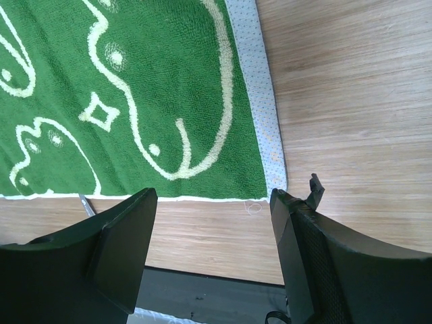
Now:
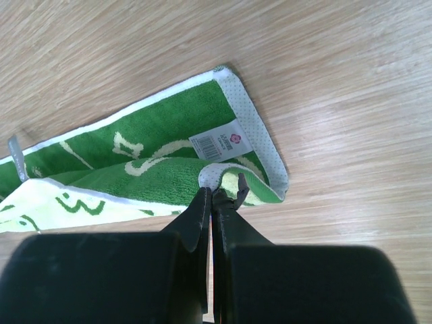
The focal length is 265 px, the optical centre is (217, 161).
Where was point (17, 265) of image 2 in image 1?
on the gripper
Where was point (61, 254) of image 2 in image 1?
on the gripper
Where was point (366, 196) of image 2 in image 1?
[362, 72]
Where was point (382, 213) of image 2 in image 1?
[377, 102]
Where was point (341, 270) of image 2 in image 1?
on the gripper
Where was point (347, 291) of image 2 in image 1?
on the gripper
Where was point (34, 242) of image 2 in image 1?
on the gripper
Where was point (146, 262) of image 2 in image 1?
on the gripper
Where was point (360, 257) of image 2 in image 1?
on the gripper
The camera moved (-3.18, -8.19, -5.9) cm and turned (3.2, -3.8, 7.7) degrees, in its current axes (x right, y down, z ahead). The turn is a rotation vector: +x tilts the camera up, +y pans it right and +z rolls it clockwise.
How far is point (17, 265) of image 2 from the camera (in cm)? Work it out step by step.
Same point in image 1: it moves with the camera, so can't triangulate
Depth: about 3.2 cm
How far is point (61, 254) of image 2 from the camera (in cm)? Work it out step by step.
Same point in image 1: it moves with the camera, so can't triangulate
Depth: about 3.3 cm
